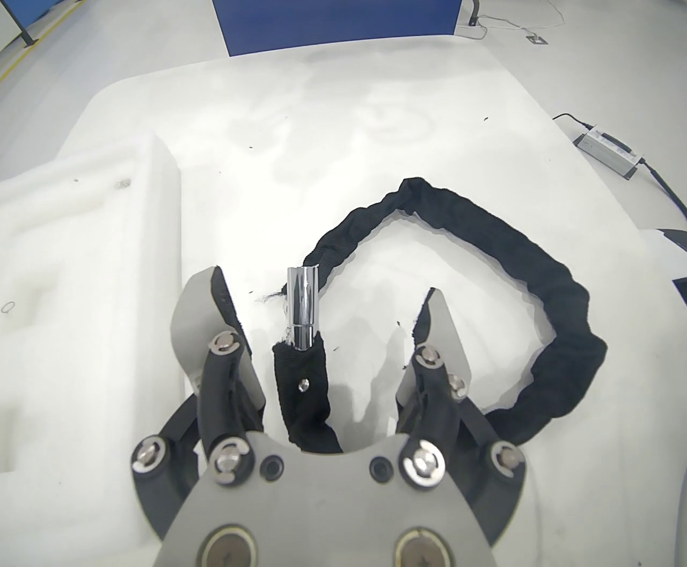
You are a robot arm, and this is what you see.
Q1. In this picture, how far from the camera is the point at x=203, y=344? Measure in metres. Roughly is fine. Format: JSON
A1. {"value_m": 0.09}

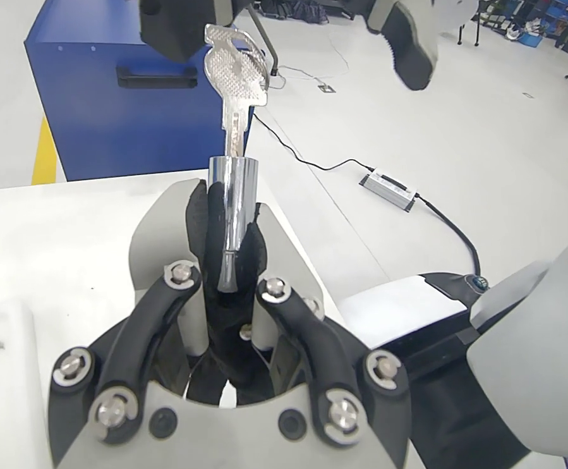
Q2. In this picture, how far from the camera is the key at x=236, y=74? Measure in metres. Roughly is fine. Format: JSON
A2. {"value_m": 0.11}

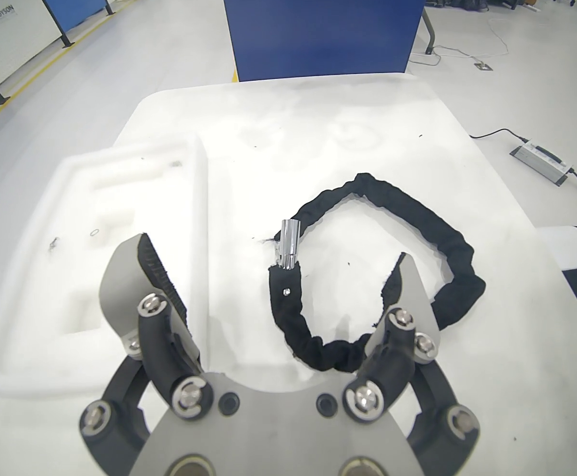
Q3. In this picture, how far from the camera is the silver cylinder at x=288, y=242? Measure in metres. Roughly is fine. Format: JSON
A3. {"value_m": 0.22}

